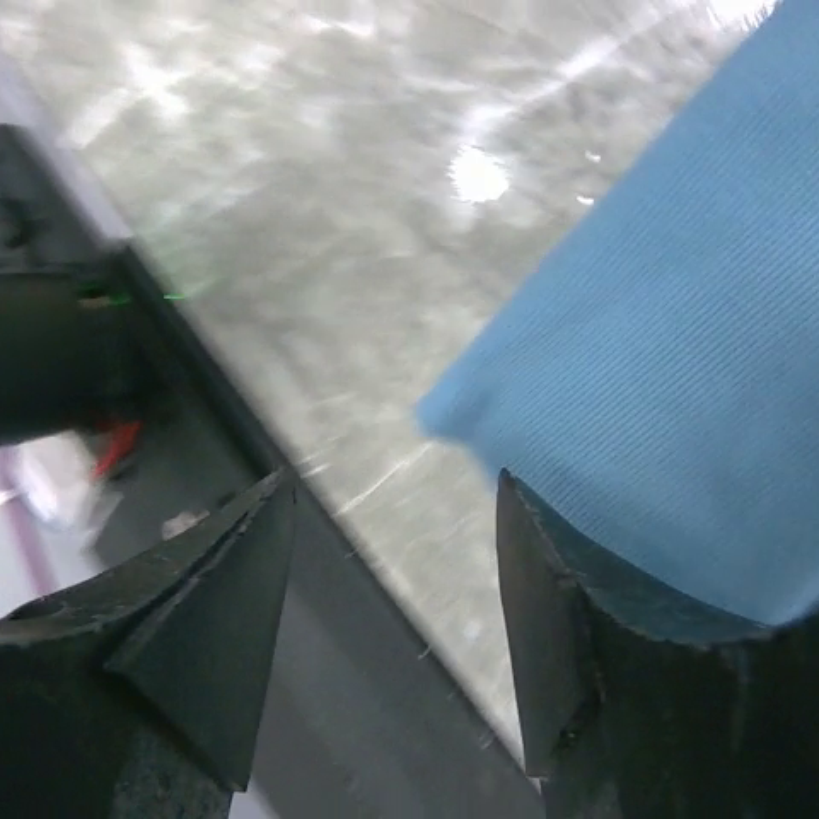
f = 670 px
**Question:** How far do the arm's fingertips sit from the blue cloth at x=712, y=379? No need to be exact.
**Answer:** 3 in

